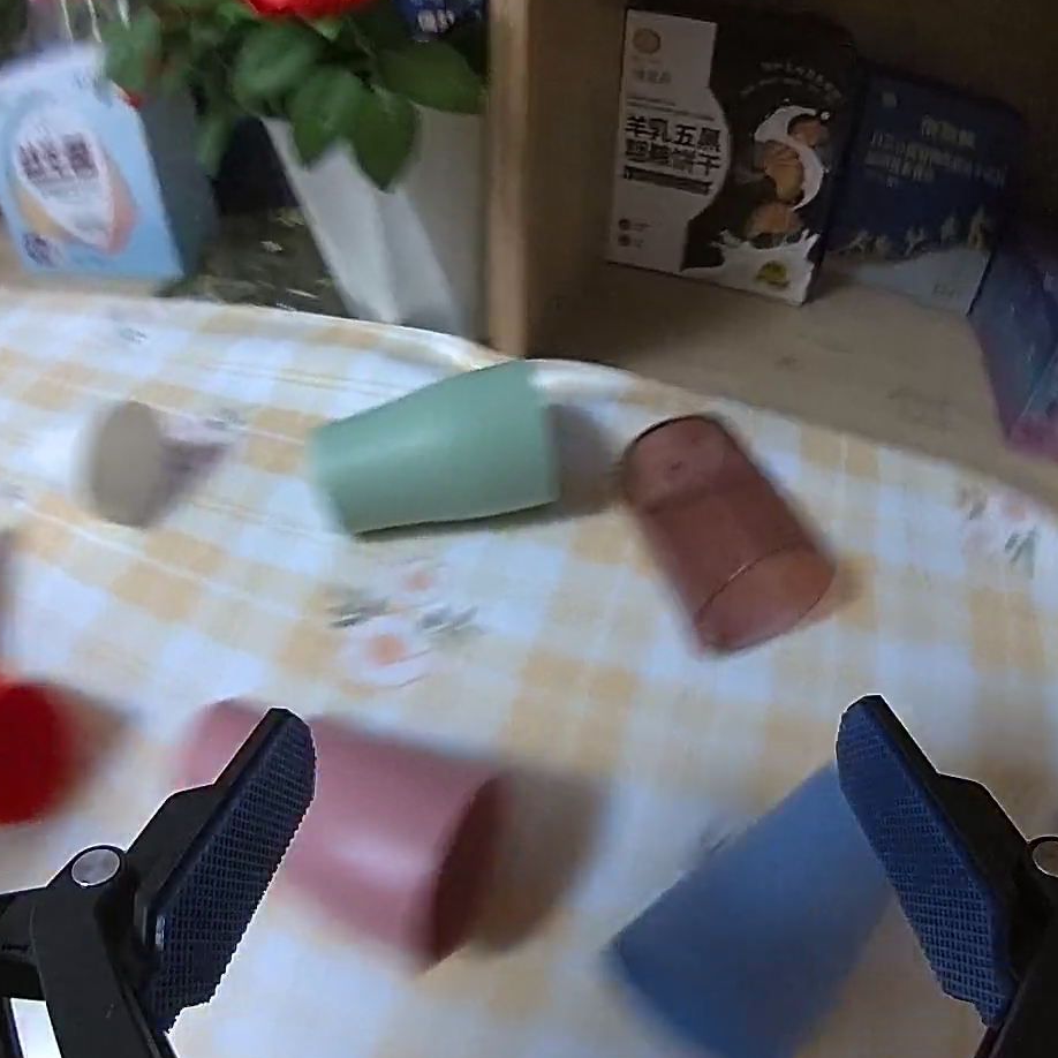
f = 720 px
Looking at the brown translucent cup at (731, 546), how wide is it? 6.4 cm.
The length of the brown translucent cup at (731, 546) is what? 10.9 cm.
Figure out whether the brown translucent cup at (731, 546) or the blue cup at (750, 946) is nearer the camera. The blue cup.
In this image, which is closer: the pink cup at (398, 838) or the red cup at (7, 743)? The pink cup.
